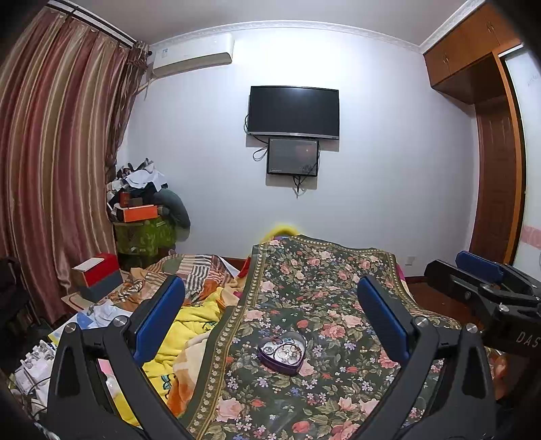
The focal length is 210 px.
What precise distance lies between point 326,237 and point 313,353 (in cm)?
137.4

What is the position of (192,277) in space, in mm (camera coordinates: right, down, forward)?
(-417, 313, 1014)

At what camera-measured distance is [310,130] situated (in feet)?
4.832

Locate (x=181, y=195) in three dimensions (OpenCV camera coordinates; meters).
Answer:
(-0.802, -0.205, 1.728)

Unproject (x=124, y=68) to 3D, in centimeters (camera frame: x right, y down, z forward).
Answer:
(-146.5, -149.2, 126.8)

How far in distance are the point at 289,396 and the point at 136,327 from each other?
1.086 ft

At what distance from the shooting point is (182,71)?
1520 mm

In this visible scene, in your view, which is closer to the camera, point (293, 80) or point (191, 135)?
point (293, 80)

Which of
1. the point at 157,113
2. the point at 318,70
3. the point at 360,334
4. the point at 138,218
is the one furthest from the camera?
the point at 157,113

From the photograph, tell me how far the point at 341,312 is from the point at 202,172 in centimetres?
155.2

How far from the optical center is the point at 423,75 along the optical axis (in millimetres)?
1284

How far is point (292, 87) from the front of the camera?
4.681ft

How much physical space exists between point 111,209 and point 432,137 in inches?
114.00

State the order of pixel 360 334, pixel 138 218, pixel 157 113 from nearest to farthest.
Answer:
pixel 360 334
pixel 138 218
pixel 157 113

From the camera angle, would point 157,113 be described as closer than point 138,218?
No

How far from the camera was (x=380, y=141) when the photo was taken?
4.886 ft

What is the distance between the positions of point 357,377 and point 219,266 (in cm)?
95.7

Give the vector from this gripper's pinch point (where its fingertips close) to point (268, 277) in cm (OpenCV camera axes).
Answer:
(-1.1, 18.8, 63.4)

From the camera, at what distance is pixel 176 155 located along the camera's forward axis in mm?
1666

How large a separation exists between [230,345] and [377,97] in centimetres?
195.7

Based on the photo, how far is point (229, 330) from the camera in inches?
17.06

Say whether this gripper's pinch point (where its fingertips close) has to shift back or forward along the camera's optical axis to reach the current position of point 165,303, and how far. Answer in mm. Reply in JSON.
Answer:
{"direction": "back", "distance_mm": 40}

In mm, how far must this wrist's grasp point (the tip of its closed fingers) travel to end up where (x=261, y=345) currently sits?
345

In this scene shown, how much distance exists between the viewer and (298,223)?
1.693m

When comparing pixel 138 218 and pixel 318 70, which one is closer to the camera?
pixel 138 218

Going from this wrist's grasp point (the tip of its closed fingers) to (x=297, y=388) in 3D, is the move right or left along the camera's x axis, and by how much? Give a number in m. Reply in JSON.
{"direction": "right", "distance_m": 0.046}

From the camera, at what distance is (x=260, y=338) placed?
411mm
